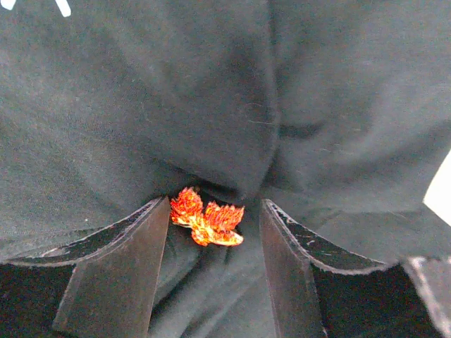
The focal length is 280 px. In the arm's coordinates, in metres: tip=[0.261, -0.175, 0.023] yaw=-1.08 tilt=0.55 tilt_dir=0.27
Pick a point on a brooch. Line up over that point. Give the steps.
Brooch: at (208, 220)
Spot straight below the gripper: (213, 203)
Gap right in the picture ≈ -0.003 m
Gap up in the picture ≈ -0.008 m
Picture right, in the arm's axes = (cos(yaw), sin(yaw)) = (cos(-1.08), sin(-1.08)) = (0.471, -0.882)
Picture up, in the arm's axes = (-sin(yaw), cos(yaw)) = (0.882, 0.471)
Move = gap right · picture right + gap up · picture up = -0.003 · (0.471, -0.882) + (-0.008) · (0.882, 0.471) = (-0.008, -0.001) m
New position = tip + move = (0.261, -0.175) + (-0.008, -0.001) = (0.253, -0.176) m
Length of the move = √((-0.008)² + (-0.001)²) = 0.008 m
Lined up already (within 0.02 m)? 0.008 < 0.02, so yes
